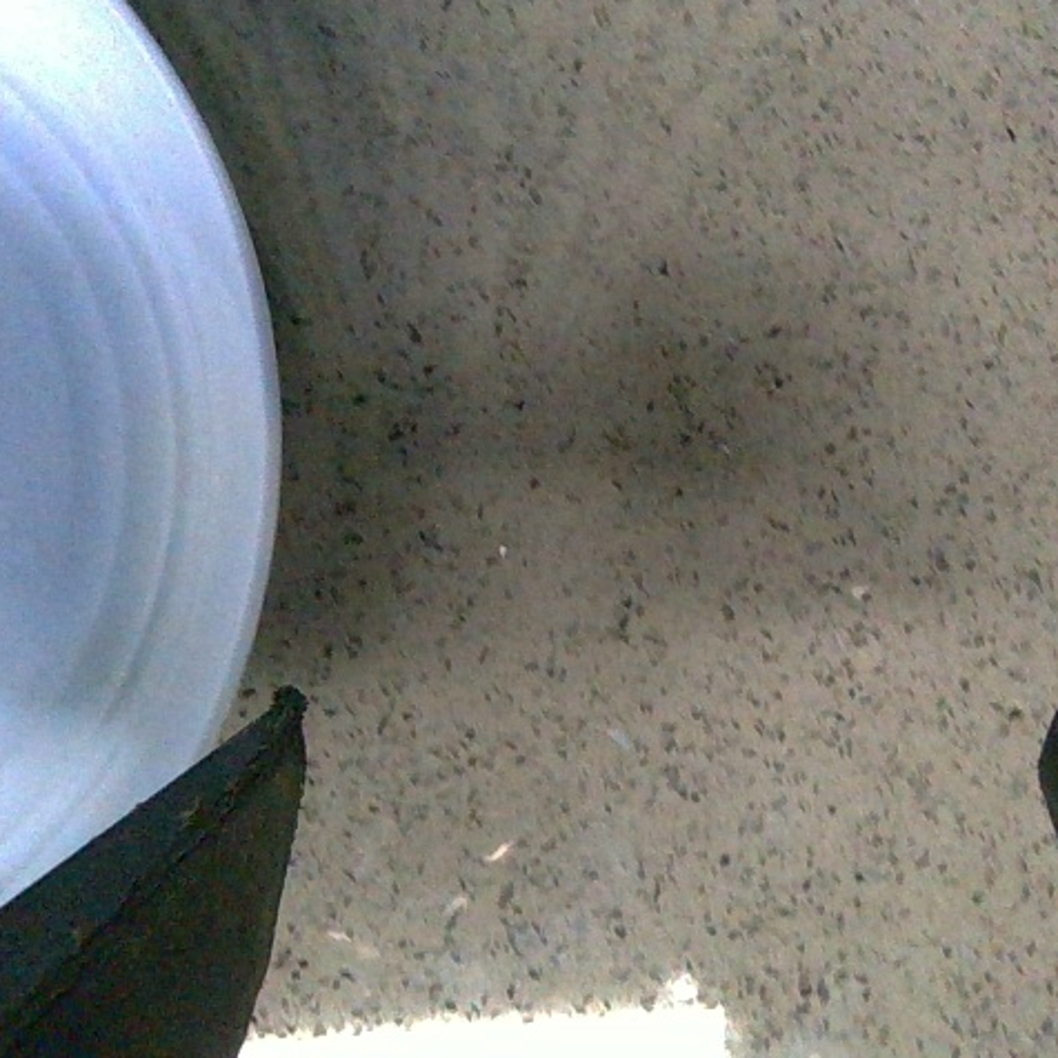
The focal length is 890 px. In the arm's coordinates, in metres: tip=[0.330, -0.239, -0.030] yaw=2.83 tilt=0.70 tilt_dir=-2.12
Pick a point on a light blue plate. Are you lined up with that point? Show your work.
Light blue plate: at (38, 436)
Where the gripper would land if lowered straight down: (564, 706)
Error right in the picture ≈ -0.091 m
Error up in the picture ≈ 0.043 m
Picture right, in the arm's axes = (cos(yaw), sin(yaw)) = (cos(2.83), sin(2.83)) = (-0.952, 0.307)
Picture up, in the arm's axes = (-sin(yaw), cos(yaw)) = (-0.307, -0.952)
Move = error right × picture right + error up × picture up = -0.091 × (-0.952, 0.307) + 0.043 × (-0.307, -0.952) = (0.073, -0.069) m
New position = tip + move = (0.330, -0.239) + (0.073, -0.069) = (0.403, -0.308) m
Distance to move = √(0.073² + (-0.069)²) = 0.100 m
Lined up (within 0.02 m)? 0.100 ≥ 0.02, so no
